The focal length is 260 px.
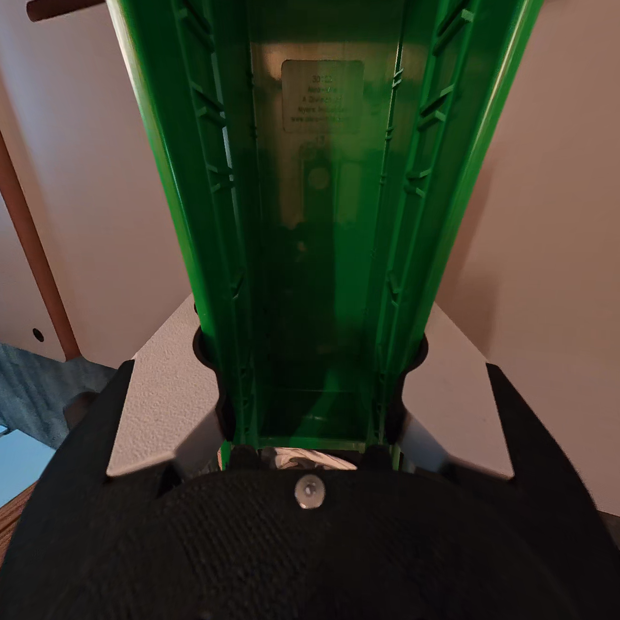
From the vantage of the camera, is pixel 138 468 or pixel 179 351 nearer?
pixel 138 468

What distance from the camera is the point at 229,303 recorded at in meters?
0.114

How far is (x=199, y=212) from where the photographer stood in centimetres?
9.0

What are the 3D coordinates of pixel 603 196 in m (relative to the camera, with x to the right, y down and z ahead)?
(0.265, -0.102, 0.235)

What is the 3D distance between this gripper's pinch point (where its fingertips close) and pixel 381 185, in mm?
72

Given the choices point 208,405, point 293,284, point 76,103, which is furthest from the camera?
point 76,103

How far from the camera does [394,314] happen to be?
0.117 metres

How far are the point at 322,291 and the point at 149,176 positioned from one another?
1.196ft

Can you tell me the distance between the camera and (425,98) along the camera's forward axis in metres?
0.101

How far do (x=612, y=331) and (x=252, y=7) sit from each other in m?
0.404

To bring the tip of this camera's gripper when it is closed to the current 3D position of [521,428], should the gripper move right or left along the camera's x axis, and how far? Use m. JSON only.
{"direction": "right", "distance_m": 0.053}

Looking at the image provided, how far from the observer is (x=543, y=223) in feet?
0.837

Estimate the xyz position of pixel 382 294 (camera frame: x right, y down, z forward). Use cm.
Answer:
(3.9, -0.8, 14.0)

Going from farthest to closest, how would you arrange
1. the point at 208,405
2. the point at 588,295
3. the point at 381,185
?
1. the point at 588,295
2. the point at 381,185
3. the point at 208,405

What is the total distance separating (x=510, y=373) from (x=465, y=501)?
1.126 feet

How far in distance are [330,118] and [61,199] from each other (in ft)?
1.820

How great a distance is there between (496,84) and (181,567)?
0.119 meters

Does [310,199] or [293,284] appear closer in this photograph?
[310,199]

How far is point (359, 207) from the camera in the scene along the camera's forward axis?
0.526 ft

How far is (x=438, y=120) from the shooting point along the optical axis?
88mm

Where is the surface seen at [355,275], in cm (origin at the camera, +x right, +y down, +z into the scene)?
(3.1, -2.3, 17.7)

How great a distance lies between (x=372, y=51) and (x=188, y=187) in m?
0.126

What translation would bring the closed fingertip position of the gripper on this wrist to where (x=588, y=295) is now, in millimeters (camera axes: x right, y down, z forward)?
(282, 0, 110)

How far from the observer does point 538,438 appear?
6.3 cm

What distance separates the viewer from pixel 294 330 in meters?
0.196

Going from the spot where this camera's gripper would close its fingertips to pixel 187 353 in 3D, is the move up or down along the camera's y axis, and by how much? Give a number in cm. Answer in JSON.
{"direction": "down", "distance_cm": 2.9}

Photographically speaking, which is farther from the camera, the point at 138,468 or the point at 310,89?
the point at 310,89
